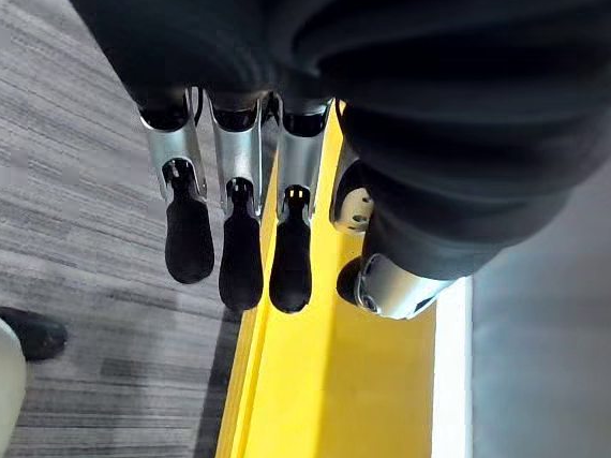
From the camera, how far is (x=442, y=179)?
0.053 metres

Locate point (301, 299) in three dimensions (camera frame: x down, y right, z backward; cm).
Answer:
(2.7, -0.2, -12.2)

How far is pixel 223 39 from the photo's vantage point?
2.48 inches

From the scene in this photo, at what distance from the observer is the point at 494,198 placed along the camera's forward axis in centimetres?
5.2

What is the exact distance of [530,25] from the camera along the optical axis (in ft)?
0.124

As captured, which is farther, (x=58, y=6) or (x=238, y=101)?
(x=58, y=6)

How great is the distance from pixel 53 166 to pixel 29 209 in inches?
3.08

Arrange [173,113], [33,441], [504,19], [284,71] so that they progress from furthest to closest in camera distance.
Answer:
[33,441]
[173,113]
[284,71]
[504,19]

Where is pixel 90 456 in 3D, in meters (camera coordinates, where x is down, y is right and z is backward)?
(0.344, -0.326, -0.478)

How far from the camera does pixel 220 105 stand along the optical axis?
0.312 feet

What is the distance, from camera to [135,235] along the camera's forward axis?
58.2cm

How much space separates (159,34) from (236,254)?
0.076 meters

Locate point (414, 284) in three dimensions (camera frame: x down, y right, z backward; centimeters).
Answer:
(1.6, 3.1, -9.1)

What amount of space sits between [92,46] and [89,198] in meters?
0.287

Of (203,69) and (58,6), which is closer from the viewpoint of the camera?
(203,69)

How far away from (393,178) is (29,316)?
0.609 metres

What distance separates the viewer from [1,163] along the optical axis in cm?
50.4

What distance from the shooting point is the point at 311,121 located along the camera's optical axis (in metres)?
0.112

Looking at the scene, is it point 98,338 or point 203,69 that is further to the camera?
point 98,338

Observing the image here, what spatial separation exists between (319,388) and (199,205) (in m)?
0.440

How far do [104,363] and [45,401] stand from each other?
8.4 centimetres

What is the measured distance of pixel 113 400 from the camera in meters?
0.510

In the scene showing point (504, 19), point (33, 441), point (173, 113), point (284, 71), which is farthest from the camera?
point (33, 441)
